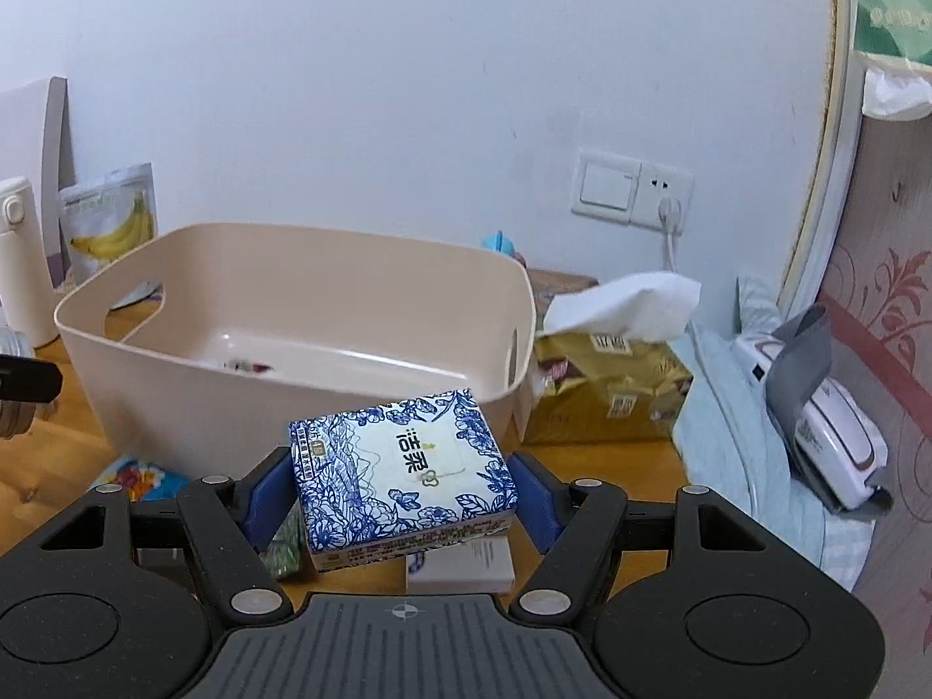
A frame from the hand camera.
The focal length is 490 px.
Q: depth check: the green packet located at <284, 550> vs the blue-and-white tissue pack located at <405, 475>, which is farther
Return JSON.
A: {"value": "green packet"}
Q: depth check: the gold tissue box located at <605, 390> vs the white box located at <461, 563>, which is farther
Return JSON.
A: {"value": "gold tissue box"}
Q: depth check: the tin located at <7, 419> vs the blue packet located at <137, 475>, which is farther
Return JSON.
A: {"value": "blue packet"}
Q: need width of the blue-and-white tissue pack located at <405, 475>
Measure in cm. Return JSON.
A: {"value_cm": 5.7}
